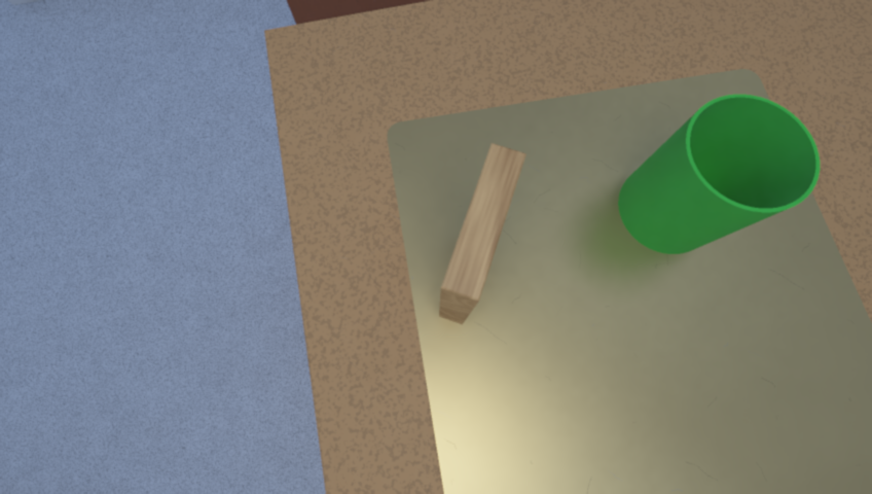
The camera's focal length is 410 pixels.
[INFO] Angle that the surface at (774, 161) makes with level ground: 90 deg
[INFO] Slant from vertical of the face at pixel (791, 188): 1 deg
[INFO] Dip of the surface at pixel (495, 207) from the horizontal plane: 0 deg
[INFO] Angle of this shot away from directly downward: 16 deg
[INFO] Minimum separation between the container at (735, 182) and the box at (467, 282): 116 millimetres
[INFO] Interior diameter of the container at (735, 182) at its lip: 82 millimetres
